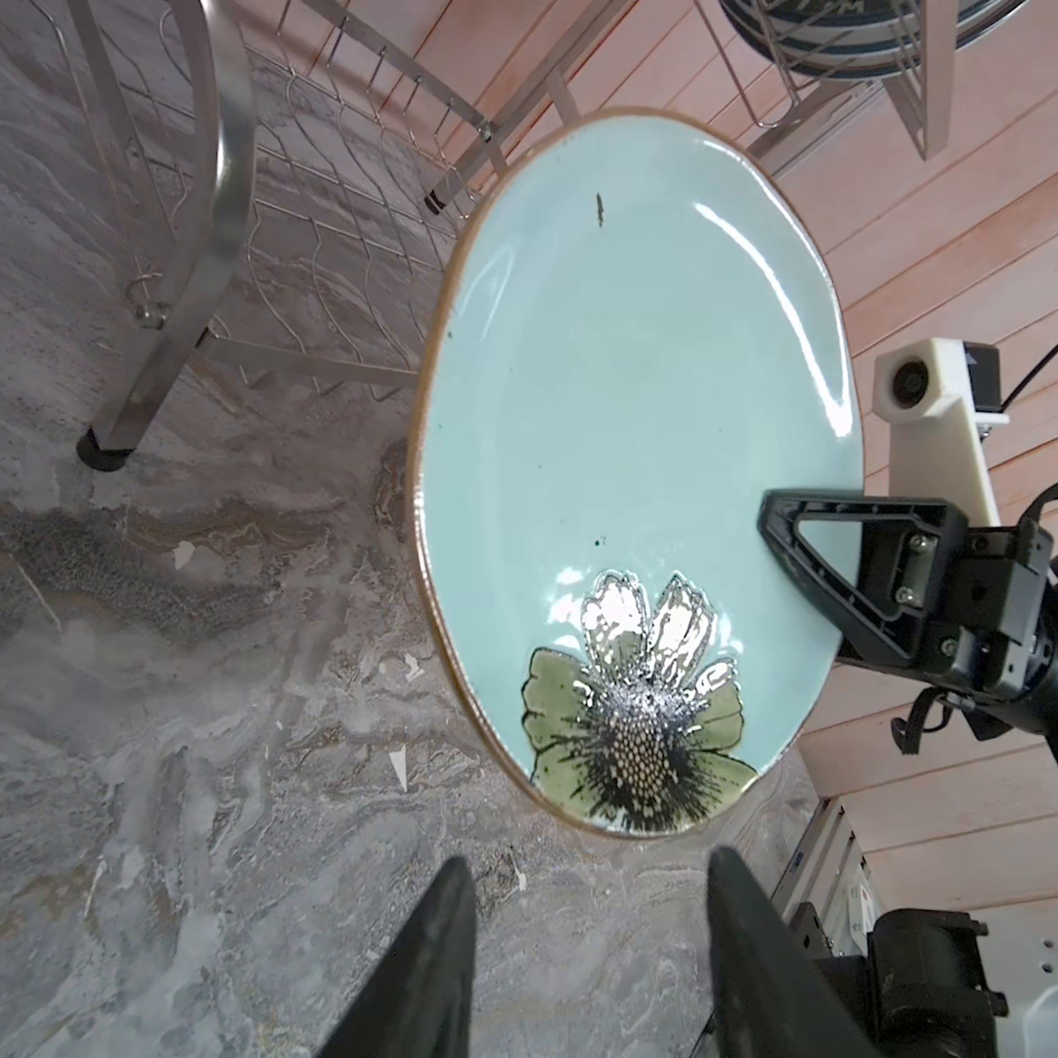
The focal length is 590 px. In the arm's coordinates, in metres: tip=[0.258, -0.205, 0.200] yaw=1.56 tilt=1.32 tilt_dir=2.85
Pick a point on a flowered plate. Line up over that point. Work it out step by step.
Flowered plate: pixel (635, 383)
Where the gripper would land: (136, 1005)
Offset right in the picture ≈ 0.013 m
Offset up in the picture ≈ 0.134 m
Picture right, in the arm's axes = (cos(yaw), sin(yaw)) = (cos(1.56), sin(1.56)) = (0.011, 1.000)
Picture up, in the arm's axes = (-sin(yaw), cos(yaw)) = (-1.000, 0.011)
Move = offset right × picture right + offset up × picture up = 0.013 × (0.011, 1.000) + 0.134 × (-1.000, 0.011) = (-0.134, 0.014) m
Goal = tip + move = (0.258, -0.205) + (-0.134, 0.014) = (0.124, -0.191) m
Distance to move = √((-0.134)² + 0.014²) = 0.135 m
Lined up to begin with (within 0.02 m)? 0.135 ≥ 0.02, so no
